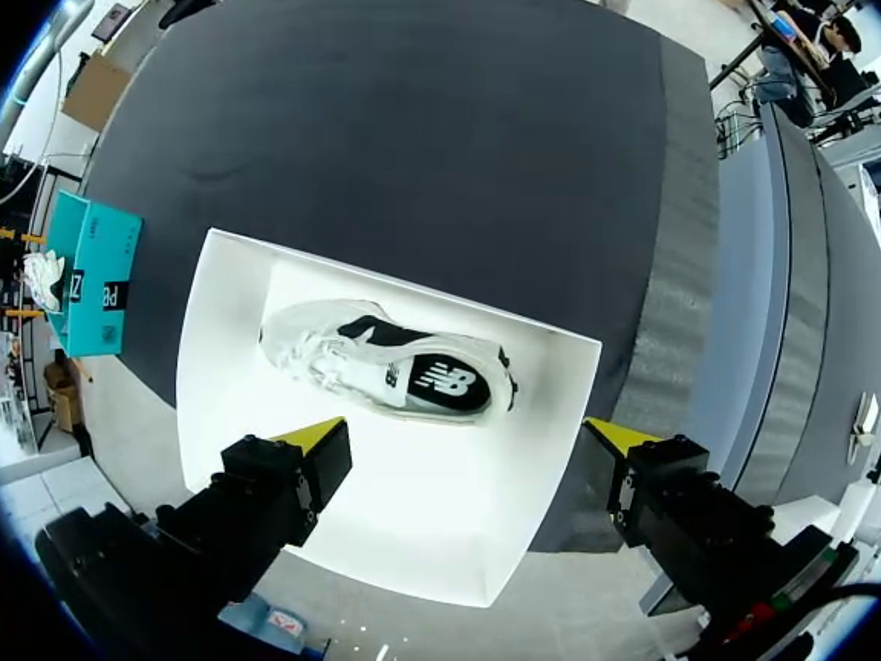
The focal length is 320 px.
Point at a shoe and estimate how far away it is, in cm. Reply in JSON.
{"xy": [338, 343], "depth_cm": 29.1}
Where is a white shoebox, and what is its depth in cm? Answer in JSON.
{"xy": [433, 516], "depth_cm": 36.2}
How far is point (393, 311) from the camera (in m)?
0.377
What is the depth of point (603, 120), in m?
0.394
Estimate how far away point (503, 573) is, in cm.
23.6
